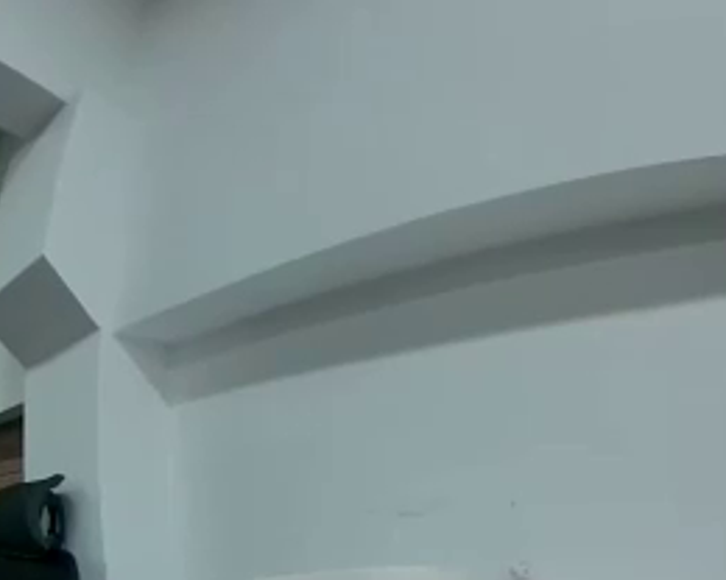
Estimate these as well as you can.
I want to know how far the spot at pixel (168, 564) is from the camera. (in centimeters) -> 69.6 centimeters.
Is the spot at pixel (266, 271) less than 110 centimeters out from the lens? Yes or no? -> yes
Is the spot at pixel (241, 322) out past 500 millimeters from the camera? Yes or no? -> yes
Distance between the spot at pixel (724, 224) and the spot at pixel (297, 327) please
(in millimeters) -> About 724 millimeters.
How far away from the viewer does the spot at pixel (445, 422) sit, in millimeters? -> Close to 611 millimeters.
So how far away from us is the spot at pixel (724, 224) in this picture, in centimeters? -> It's roughly 54.8 centimeters from the lens.
